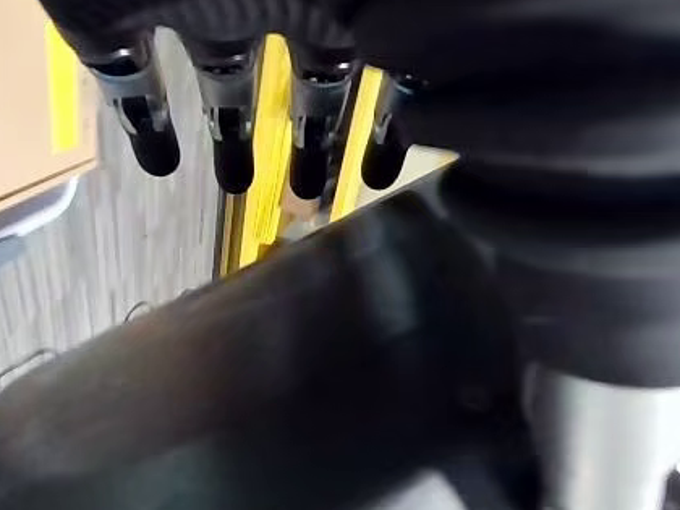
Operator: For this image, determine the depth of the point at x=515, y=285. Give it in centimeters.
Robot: 6.9 centimeters
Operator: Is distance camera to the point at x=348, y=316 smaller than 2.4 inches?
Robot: No
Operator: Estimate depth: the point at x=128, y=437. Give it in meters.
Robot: 0.102 meters
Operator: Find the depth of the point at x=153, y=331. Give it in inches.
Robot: 4.6 inches
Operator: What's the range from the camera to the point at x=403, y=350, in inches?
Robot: 4.4 inches
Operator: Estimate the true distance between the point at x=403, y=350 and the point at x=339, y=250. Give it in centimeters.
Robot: 2.9 centimeters
